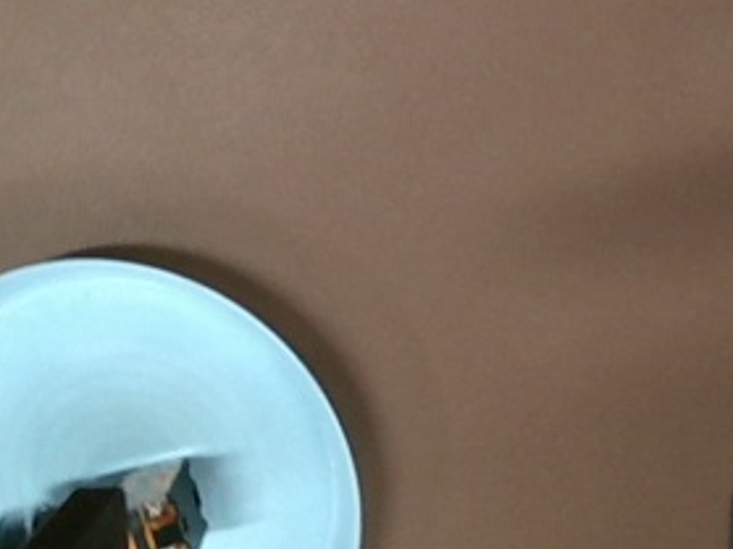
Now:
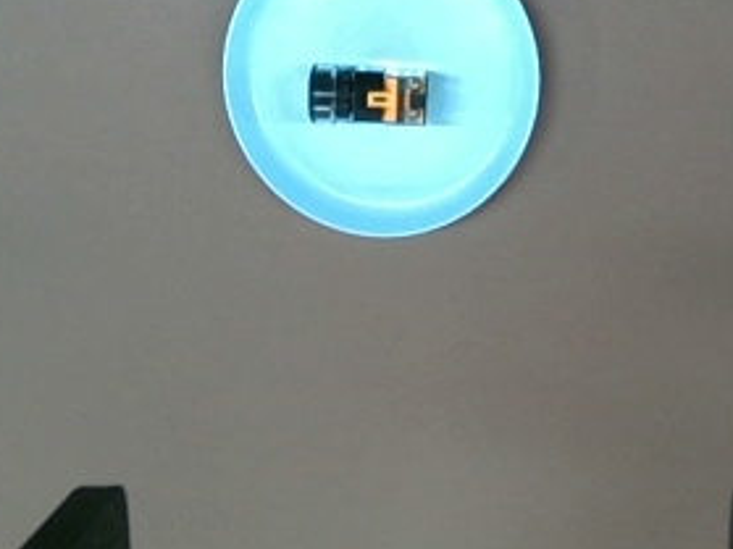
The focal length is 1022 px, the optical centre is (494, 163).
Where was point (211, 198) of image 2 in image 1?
out of view
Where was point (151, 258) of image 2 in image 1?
out of view
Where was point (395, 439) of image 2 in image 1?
out of view
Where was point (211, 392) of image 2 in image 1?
out of view
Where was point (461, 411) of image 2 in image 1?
out of view
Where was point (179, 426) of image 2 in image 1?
out of view
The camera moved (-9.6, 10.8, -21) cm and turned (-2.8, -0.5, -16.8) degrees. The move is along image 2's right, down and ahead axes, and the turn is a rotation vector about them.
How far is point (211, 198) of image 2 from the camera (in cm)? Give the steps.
In image 1: out of view, so can't triangulate
Estimated depth: about 62.7 cm
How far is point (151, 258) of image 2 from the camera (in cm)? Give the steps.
In image 1: out of view, so can't triangulate
Estimated depth: about 63.9 cm
